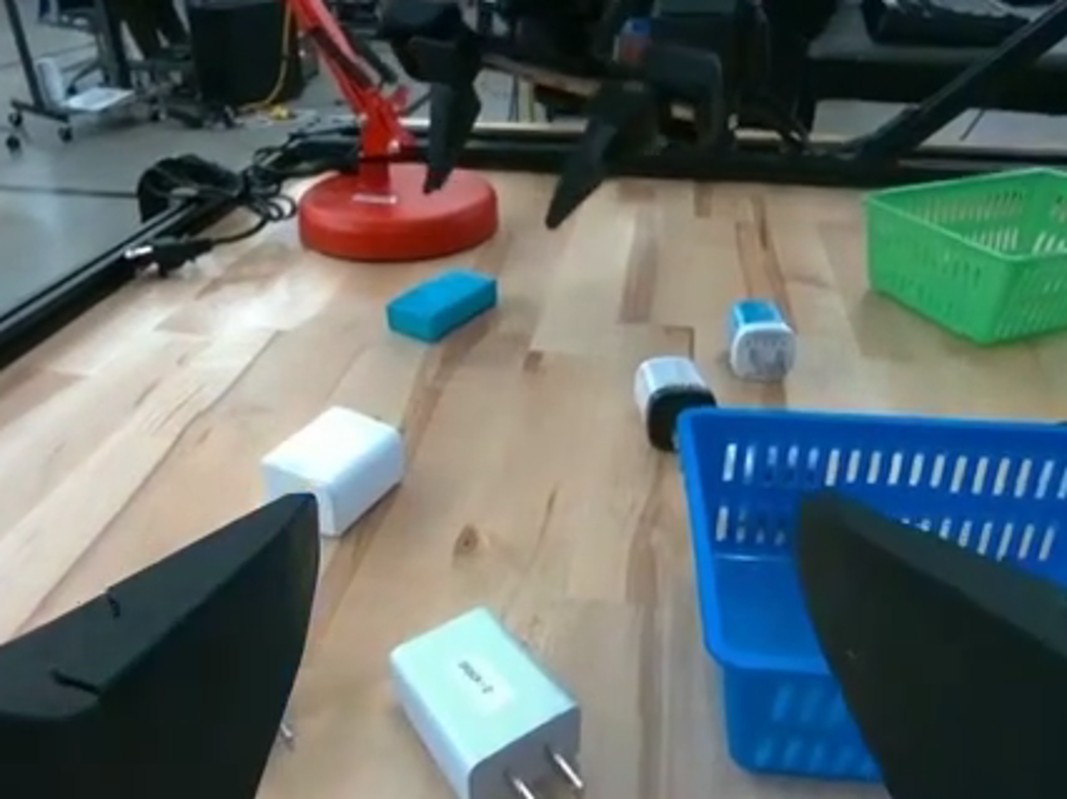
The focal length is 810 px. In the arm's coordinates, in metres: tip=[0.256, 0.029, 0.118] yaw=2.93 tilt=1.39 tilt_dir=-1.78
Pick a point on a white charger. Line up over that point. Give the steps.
White charger: pixel (482, 700)
Where the gripper would land: below the image
Offset right in the image ~ -0.015 m
Offset up in the image ~ 0.060 m
Image right, in the arm's axes = (cos(yaw), sin(yaw)) = (cos(2.93), sin(2.93)) = (-0.978, 0.210)
Image up, in the arm's axes = (-sin(yaw), cos(yaw)) = (-0.210, -0.978)
Move = offset right * image right + offset up * image up = -0.015 * (-0.978, 0.210) + 0.060 * (-0.210, -0.978) = (0.002, -0.062) m
Target = tip + move = (0.256, 0.029) + (0.002, -0.062) = (0.258, -0.033) m
Distance to move = sqrt(0.002**2 + (-0.062)**2) = 0.062 m
Lined up to begin with (within 0.02 m)? 0.062 >= 0.02, so no
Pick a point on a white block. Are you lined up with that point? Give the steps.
White block: pixel (336, 459)
Where the gripper would land: below the image
Offset right in the image ~ -0.071 m
Offset up in the image ~ 0.165 m
Image right, in the arm's axes = (cos(yaw), sin(yaw)) = (cos(2.93), sin(2.93)) = (-0.978, 0.210)
Image up, in the arm's axes = (-sin(yaw), cos(yaw)) = (-0.210, -0.978)
Move = offset right * image right + offset up * image up = -0.071 * (-0.978, 0.210) + 0.165 * (-0.210, -0.978) = (0.035, -0.176) m
Target = tip + move = (0.256, 0.029) + (0.035, -0.176) = (0.291, -0.147) m
Distance to move = sqrt(0.035**2 + (-0.176)**2) = 0.179 m
Lined up (within 0.02 m)? 0.179 >= 0.02, so no
